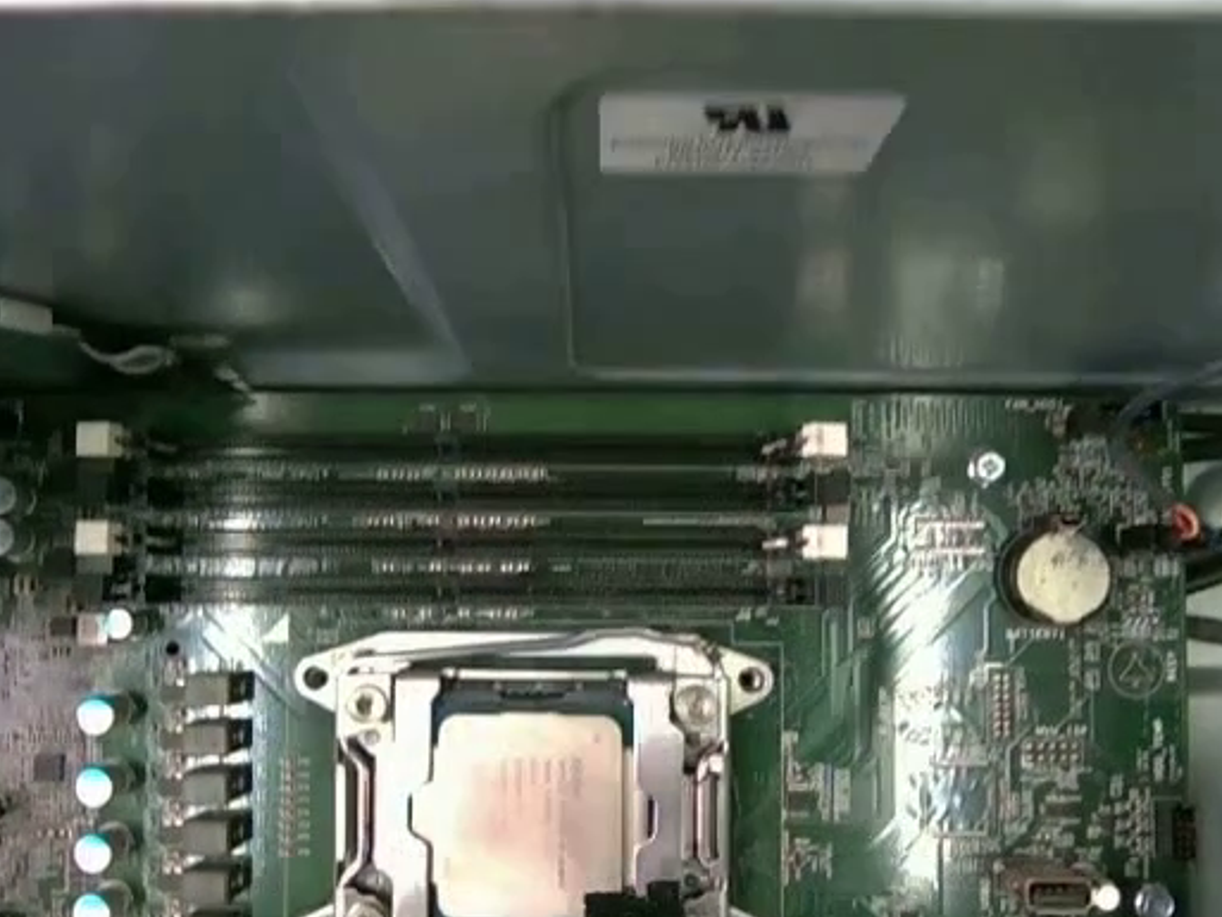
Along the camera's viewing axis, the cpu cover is 20 cm out.
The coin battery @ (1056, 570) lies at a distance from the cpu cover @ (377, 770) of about 15 cm.
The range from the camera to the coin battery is 20 cm.
